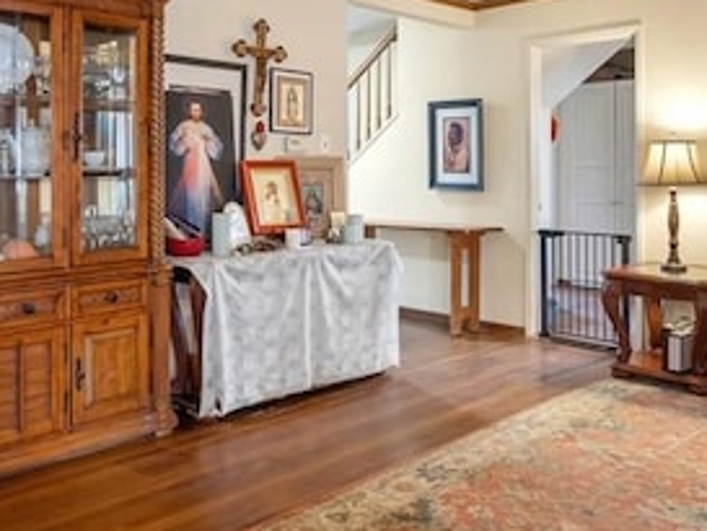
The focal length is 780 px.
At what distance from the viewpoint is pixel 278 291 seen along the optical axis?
13.9 ft

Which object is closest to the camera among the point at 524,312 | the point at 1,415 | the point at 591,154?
the point at 1,415

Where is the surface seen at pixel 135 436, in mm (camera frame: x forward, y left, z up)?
(3798, 967, -763)

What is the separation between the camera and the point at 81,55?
11.6 ft

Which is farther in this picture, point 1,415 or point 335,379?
point 335,379

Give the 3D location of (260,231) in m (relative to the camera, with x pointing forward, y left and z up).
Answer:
(4.55, 0.51, 0.21)

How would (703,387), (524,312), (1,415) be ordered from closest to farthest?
1. (1,415)
2. (703,387)
3. (524,312)

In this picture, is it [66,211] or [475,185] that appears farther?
[475,185]

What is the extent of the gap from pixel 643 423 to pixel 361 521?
1667mm

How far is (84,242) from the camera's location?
361 cm

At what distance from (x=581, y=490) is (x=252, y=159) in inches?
103

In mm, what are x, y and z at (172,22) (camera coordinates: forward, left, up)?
(4215, 952, 1314)

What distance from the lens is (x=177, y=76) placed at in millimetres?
4263

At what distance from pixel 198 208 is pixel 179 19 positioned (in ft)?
3.36

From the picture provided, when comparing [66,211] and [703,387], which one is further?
[703,387]

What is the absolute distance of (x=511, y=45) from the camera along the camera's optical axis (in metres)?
5.67

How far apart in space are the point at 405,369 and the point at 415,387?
0.41 metres

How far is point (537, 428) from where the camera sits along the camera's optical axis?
12.3ft

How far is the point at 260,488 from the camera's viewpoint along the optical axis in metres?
3.23

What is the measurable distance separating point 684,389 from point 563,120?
4.90 meters

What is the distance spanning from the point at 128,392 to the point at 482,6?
3.86m

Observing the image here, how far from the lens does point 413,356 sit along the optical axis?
17.4 ft

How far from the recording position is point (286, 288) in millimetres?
4264
